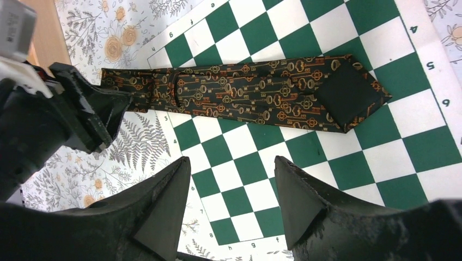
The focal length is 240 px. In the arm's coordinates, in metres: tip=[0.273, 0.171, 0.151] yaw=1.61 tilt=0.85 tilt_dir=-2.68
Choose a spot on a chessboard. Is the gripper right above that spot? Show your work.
Chessboard: at (390, 162)
Where the gripper would land: (285, 135)
Error right in the picture ~ 0.108 m
Error up in the picture ~ -0.024 m
Picture right, in the arm's axes = (cos(yaw), sin(yaw)) = (cos(1.61), sin(1.61)) = (-0.039, 0.999)
Picture up, in the arm's axes = (-sin(yaw), cos(yaw)) = (-0.999, -0.039)
Move = error right * picture right + error up * picture up = 0.108 * (-0.039, 0.999) + (-0.024) * (-0.999, -0.039) = (0.020, 0.109) m
New position = tip + move = (0.273, 0.171) + (0.020, 0.109) = (0.293, 0.280) m
Distance to move = sqrt(0.020**2 + 0.109**2) = 0.111 m
Lined up (within 0.02 m)? 0.111 >= 0.02, so no
